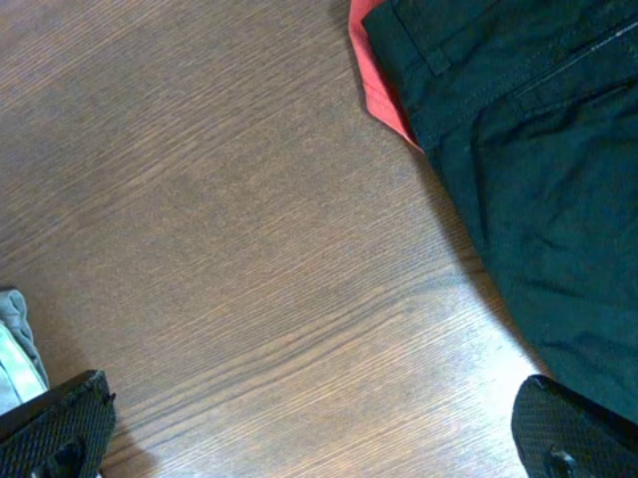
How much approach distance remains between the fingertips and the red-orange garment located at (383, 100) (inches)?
roughly 9.2 inches
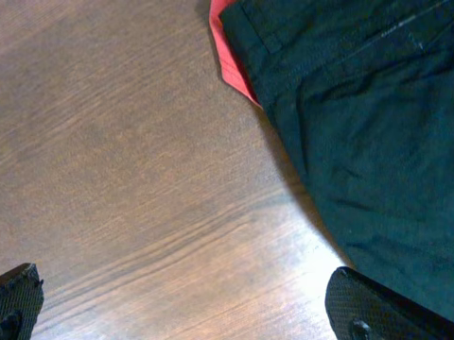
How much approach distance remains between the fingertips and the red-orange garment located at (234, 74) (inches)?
roughly 9.2 inches
